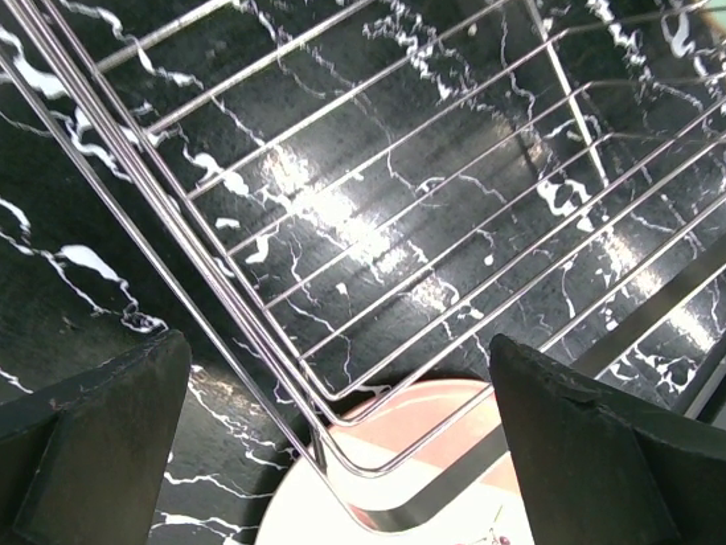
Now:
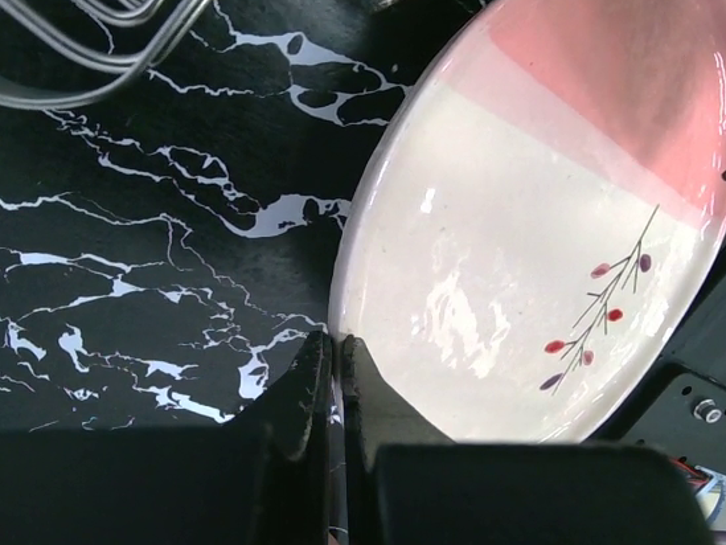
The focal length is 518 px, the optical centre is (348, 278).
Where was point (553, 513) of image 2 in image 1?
on the gripper
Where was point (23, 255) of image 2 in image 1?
[169, 517]
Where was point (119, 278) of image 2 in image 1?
[230, 536]
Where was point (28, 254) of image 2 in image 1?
[173, 516]
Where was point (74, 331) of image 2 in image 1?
out of view
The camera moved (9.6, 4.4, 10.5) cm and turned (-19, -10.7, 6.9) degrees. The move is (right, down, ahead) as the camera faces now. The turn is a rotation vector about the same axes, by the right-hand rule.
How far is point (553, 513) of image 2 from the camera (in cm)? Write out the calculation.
Match in image 1: it moves with the camera, so can't triangulate
Depth ~ 3.3 cm
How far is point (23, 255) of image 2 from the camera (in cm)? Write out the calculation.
Match in image 1: (169, 517)
Lens distortion: small
Corrected for the turn = (169, 517) rotated by (19, 10.7, -6.9) degrees = (300, 337)
Shift in x = 300 - 23 = 277 px
Pixels from centre = 300 - 348 = -48 px
Depth = (focal length * move right - pixels from centre * move ahead) / shift = (518 * 9.6 - (-48) * 10.5) / 277 = (4972.8 - (-504)) / 277 = 5476.8 / 277 = 19.8 cm
